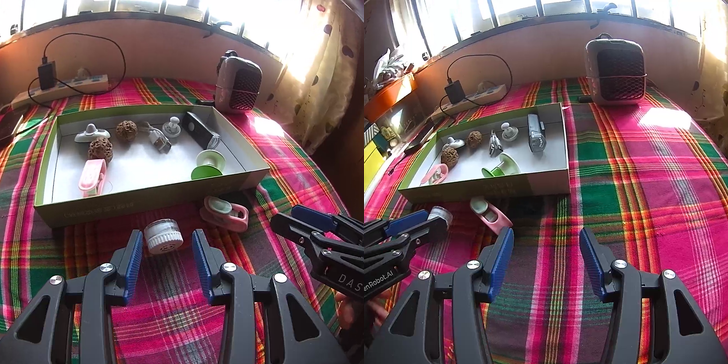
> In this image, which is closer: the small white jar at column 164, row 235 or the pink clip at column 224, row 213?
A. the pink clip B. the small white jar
B
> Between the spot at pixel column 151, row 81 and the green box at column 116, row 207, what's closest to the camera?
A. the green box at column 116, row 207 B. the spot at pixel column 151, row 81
A
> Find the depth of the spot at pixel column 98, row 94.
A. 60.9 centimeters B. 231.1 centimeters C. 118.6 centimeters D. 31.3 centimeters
D
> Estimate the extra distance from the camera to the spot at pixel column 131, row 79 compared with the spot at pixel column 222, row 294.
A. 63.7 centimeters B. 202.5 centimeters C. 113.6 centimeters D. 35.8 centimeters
D
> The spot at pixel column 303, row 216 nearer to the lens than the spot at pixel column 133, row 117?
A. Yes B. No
A
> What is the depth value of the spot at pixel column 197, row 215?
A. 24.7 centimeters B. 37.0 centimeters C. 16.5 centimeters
C
